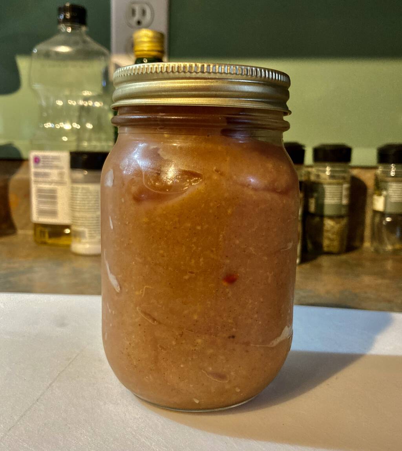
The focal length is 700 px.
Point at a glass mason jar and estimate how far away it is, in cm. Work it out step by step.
Position in the image: (198, 233)
Edges: (196, 409), (201, 66)
Apparent size = √((201 - 196)² + (409 - 66)²) = 343 px
Physical size ≈ 15.4 cm
Distance from the camera = focal length × physical size / apparent size = 700 × 15.4 / 343 = 31.4 cm
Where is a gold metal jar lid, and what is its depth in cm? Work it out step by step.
Position in the image: (201, 86)
Edges: (113, 81), (288, 87)
Apparent size = √((288 - 113)² + (87 - 81)²) = 175 px
Physical size ≈ 7.6 cm
Distance from the camera = focal length × physical size / apparent size = 700 × 7.6 / 175 = 30.4 cm
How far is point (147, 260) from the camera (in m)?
0.314
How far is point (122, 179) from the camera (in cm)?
31.6
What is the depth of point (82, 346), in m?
0.368
